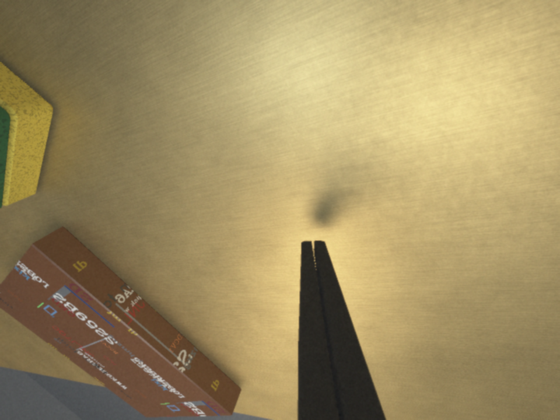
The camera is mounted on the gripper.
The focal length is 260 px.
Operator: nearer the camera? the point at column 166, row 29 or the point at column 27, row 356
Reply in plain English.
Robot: Of the point at column 166, row 29 and the point at column 27, row 356, the lower depth value goes to the point at column 166, row 29.
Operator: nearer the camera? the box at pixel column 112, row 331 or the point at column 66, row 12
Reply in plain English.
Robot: Of the box at pixel column 112, row 331 and the point at column 66, row 12, the lower depth value goes to the point at column 66, row 12.
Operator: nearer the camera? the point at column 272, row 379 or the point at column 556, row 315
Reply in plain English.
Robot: Of the point at column 272, row 379 and the point at column 556, row 315, the lower depth value goes to the point at column 556, row 315.
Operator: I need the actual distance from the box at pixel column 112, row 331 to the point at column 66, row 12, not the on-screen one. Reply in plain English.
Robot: The direct distance between the box at pixel column 112, row 331 and the point at column 66, row 12 works out to 19cm.
